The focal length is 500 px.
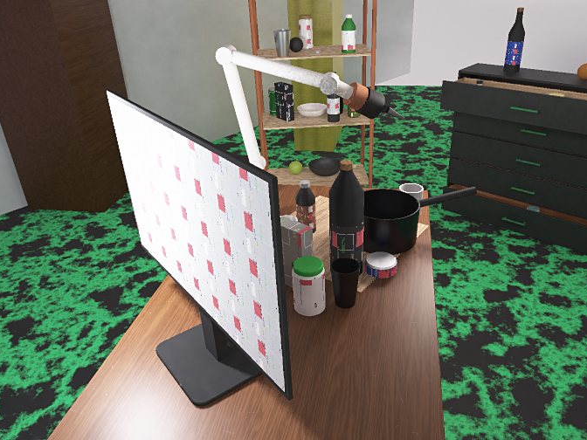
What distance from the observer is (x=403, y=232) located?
54.32 inches

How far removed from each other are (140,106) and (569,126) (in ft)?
6.352

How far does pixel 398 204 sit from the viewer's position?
152.6 centimetres

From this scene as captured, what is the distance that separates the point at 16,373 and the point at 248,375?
1.368 metres

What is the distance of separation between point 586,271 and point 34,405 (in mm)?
2394

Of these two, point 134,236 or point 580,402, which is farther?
point 134,236

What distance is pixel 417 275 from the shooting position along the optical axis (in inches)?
51.88

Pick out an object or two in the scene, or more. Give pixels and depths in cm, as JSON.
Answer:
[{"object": "bottle", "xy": [346, 216], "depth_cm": 122.9}, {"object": "jar", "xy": [308, 285], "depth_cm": 114.5}, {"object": "cup", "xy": [345, 281], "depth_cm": 116.4}, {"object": "monitor", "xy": [210, 251], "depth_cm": 86.5}]

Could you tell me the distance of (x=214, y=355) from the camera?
1072 mm

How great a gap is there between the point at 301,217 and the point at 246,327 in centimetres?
70.2

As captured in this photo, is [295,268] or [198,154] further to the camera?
[295,268]

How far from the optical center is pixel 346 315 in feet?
3.902

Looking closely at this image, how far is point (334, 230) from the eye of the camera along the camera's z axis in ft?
4.143

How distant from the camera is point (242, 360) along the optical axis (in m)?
1.064

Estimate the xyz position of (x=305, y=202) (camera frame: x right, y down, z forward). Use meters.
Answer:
(0.035, -0.053, 1.480)

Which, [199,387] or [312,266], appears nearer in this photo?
[199,387]

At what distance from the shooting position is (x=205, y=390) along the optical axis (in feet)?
3.267

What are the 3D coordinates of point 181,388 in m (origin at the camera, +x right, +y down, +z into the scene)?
(-0.225, 0.337, 1.015)
